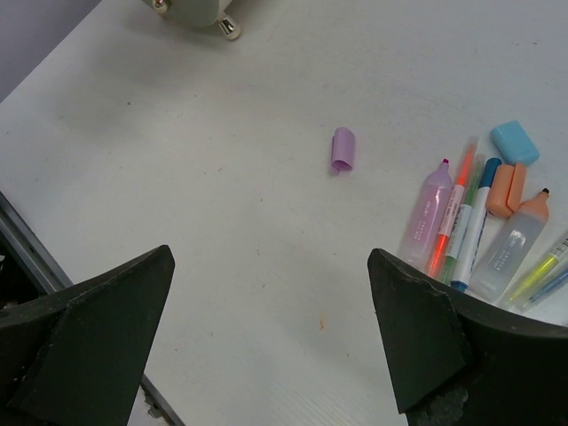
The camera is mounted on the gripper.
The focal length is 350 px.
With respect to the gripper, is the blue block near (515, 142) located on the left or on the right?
Right, judging by the image.
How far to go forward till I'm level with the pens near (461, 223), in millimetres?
I'd say 99 mm.
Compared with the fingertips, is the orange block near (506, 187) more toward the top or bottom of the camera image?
The orange block near (506, 187) is closer to the top edge than the fingertips.
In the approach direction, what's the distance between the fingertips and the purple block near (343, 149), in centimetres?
Still 18.1 cm.
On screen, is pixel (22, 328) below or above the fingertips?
Pixel (22, 328) appears below the fingertips in the photo.
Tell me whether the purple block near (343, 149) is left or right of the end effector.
I'm going with right.
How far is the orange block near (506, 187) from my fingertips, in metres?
0.230 m away.
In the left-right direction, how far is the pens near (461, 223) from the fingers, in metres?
That's 0.154 m right.
